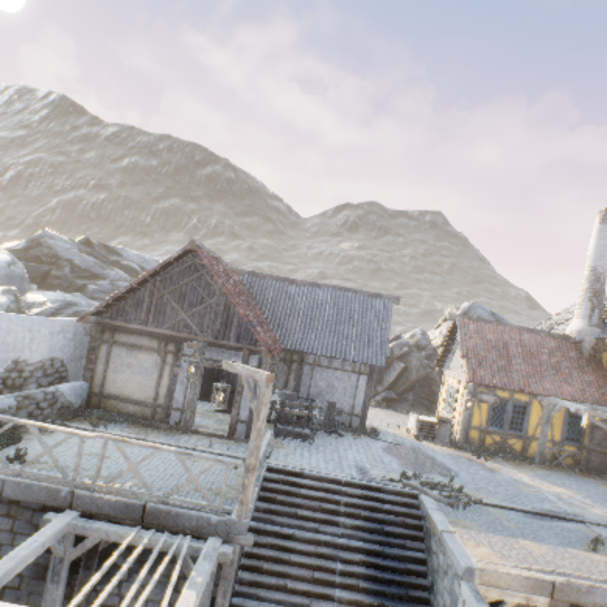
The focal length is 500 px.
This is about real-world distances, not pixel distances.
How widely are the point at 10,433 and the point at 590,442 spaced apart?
2146 centimetres

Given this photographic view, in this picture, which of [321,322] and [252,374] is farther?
[321,322]

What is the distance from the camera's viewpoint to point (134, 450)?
1324cm

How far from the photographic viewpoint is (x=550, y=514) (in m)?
13.9

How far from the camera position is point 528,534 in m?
12.2

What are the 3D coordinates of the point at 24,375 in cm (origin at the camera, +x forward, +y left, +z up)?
(1395, 778, -205)

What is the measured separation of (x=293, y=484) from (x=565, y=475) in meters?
12.6

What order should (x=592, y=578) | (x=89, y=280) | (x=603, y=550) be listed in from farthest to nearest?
(x=89, y=280) → (x=603, y=550) → (x=592, y=578)

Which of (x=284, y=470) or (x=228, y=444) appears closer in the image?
(x=284, y=470)

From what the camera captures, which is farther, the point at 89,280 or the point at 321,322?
the point at 89,280

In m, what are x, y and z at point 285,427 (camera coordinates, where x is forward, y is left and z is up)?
(18.91, 0.67, -4.76)

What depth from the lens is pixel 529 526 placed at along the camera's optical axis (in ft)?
42.0

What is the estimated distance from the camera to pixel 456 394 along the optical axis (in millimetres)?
22632

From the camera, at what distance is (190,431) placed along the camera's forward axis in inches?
630

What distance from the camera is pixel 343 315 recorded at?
2205cm

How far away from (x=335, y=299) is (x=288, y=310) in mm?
2251

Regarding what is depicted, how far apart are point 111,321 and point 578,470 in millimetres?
19384

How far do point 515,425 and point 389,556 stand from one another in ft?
38.0

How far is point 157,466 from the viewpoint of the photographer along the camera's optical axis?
12331 millimetres

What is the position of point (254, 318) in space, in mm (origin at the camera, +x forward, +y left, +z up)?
(16985, 1664, -548)

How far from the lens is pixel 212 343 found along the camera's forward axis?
52.9 feet

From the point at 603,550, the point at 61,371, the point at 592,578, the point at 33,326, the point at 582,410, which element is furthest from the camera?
the point at 582,410

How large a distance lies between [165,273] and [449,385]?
14.9 metres
